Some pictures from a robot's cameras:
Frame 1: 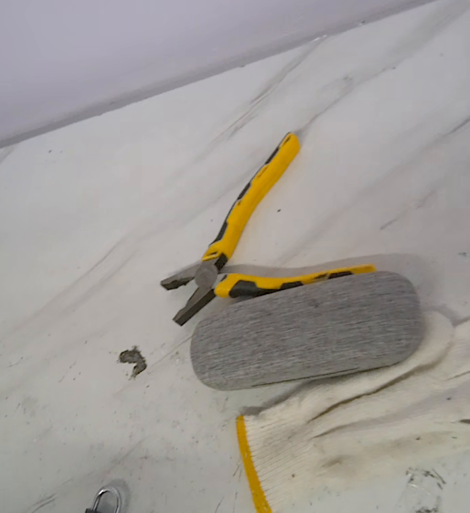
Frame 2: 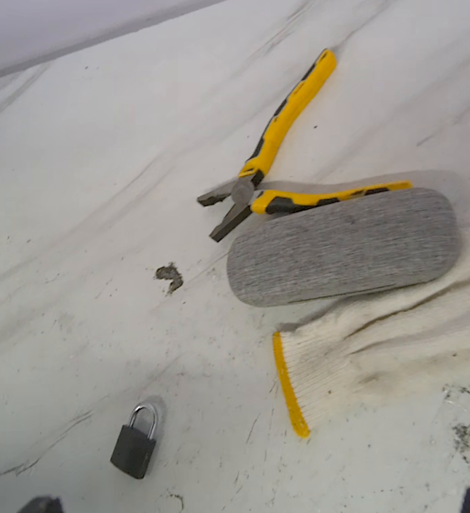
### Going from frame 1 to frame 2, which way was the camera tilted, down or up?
down

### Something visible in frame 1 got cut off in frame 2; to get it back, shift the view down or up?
up

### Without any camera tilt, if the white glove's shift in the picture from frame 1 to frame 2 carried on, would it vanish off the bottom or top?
top

